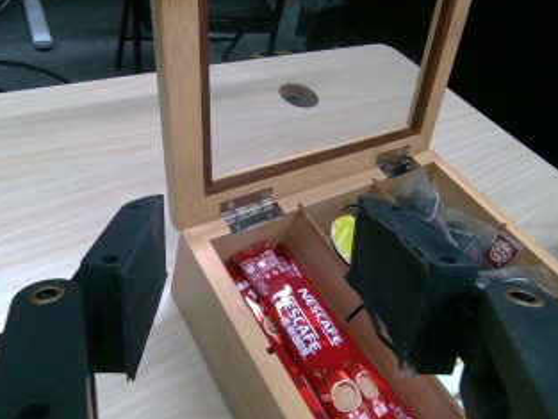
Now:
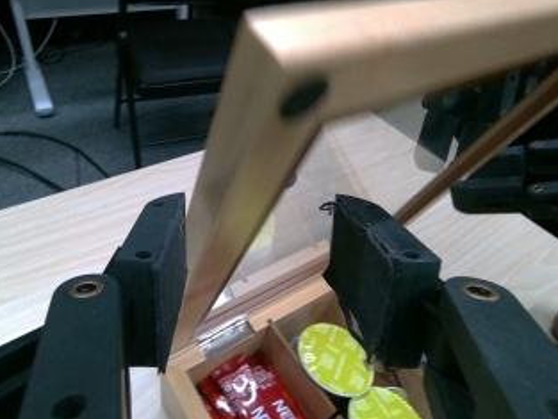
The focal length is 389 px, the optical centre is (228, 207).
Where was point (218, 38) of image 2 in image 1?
out of view
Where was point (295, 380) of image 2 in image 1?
[322, 269]
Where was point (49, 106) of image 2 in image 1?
[47, 39]
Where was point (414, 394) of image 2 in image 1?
hidden
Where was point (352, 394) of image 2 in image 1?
hidden
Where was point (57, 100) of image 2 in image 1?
[57, 34]
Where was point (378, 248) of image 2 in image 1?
on the gripper
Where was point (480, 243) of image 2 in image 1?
[504, 182]
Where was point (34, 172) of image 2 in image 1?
hidden
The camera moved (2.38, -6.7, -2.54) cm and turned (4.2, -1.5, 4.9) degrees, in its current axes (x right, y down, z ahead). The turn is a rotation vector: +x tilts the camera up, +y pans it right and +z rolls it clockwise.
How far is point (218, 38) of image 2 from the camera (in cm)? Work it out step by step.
In image 1: out of view, so can't triangulate
Depth by eye: about 129.0 cm
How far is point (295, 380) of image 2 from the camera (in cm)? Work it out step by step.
In image 1: (322, 269)
Lens distortion: small
With the camera's turn undone = (322, 269) rotated by (-4.2, 1.5, -4.9) degrees = (341, 290)
Parallax in y = 290 - 380 = -90 px
Pixels from centre = 290 - 207 = 83 px
Depth = (focal length * move down - pixels from centre * move ahead) / parallax = (389 * (-6.7) - 83 * (-2.54)) / (-90) = (-2606.3 - (-210.82)) / (-90) = -2395.48 / (-90) = 26.6 cm
